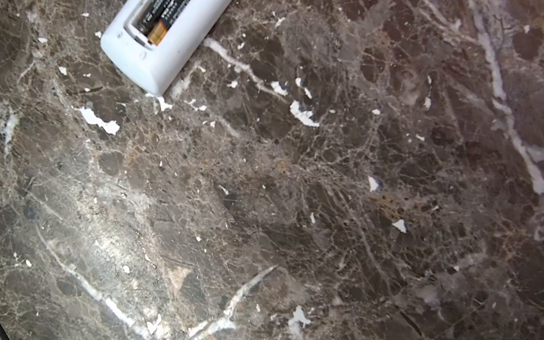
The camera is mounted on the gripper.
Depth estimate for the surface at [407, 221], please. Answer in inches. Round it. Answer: About 8 inches from the camera.
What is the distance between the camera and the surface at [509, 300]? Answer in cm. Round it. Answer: Roughly 21 centimeters from the viewpoint.
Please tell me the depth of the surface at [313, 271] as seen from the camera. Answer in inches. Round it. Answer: About 8 inches from the camera.
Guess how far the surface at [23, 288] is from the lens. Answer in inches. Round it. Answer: Somewhere near 7 inches.
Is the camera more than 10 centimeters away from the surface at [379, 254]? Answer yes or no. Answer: Yes
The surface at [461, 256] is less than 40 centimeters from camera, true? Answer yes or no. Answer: Yes
